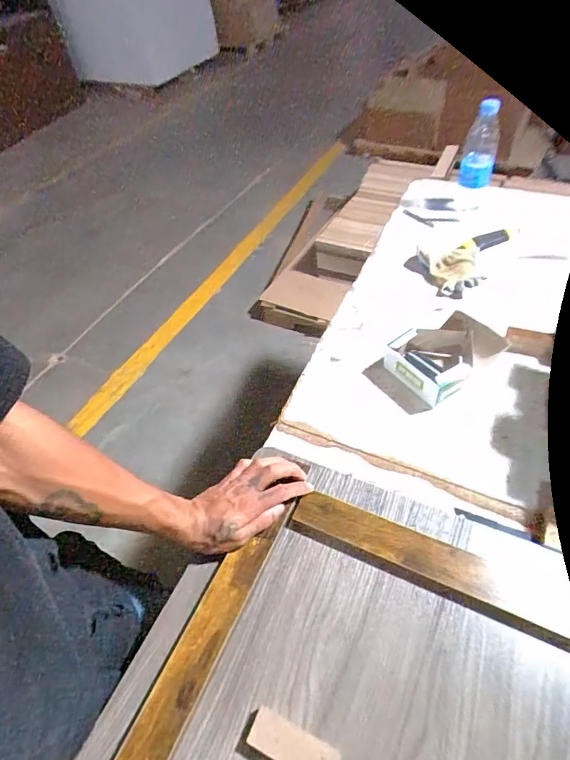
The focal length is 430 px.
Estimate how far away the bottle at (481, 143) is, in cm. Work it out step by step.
Edge pixels: (492, 97), (471, 189)
Physical size ~ 19.0 cm
Size in the image = sqrt((492 - 471)**2 + (189 - 97)**2) = 94 px
Distance from the camera = focal length * physical size / size in the image = 430 * 19.0 / 94 = 86.9 cm
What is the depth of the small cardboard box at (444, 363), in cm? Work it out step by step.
Edge pixels: (388, 397), (478, 321)
Physical size ~ 18.1 cm
Size in the image = sqrt((478 - 388)**2 + (397 - 321)**2) = 118 px
Distance from the camera = focal length * physical size / size in the image = 430 * 18.1 / 118 = 66.0 cm
